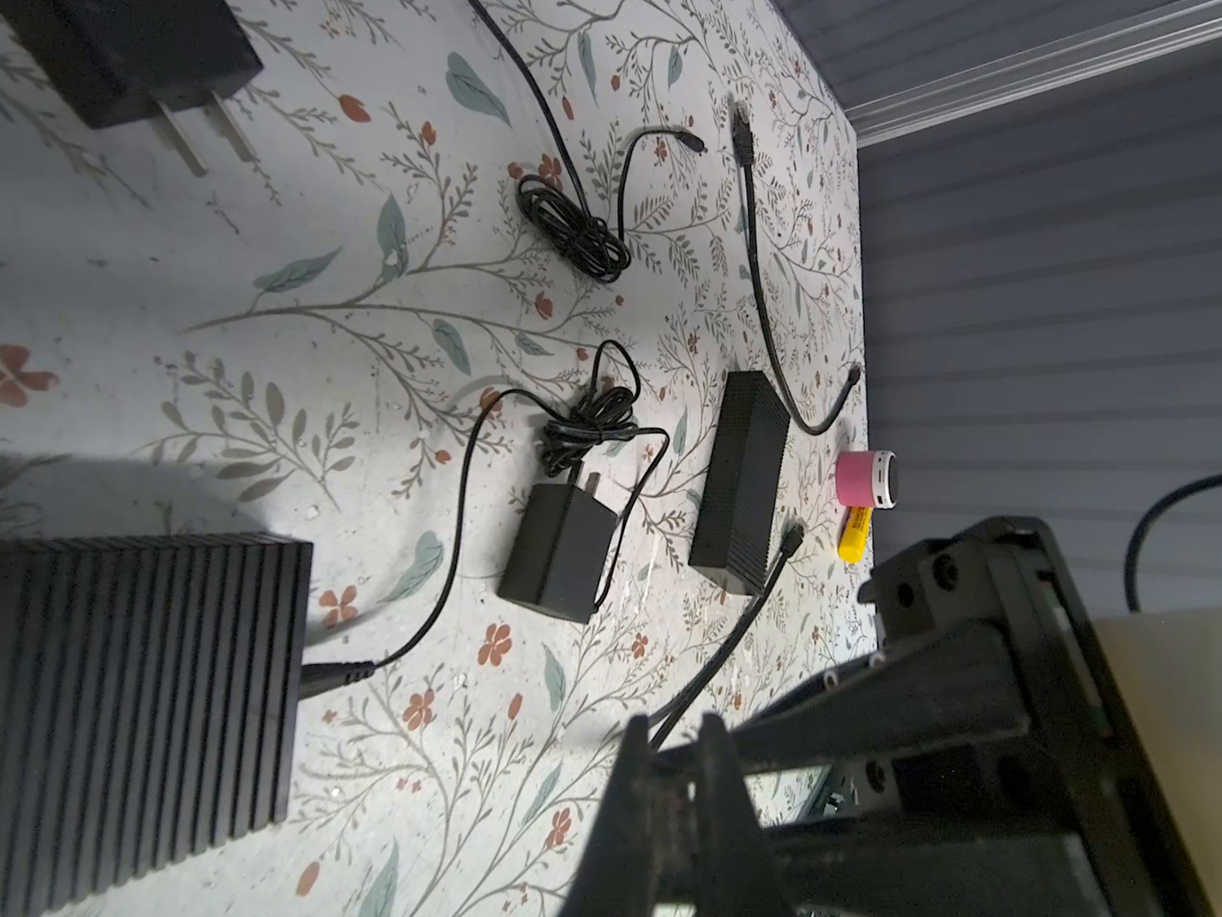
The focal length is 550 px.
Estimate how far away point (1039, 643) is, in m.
0.121
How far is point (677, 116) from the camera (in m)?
0.362
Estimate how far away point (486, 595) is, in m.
0.225
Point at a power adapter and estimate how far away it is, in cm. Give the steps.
Pixel: (550, 583)
Endpoints: (519, 526), (606, 555)
Span in the image = √((606 - 519)² + (555 - 526)²) = 92 px
Real span ≈ 3.9 cm
Depth = focal length × real span / span in the image = 550 × 3.9 / 92 = 23.3 cm
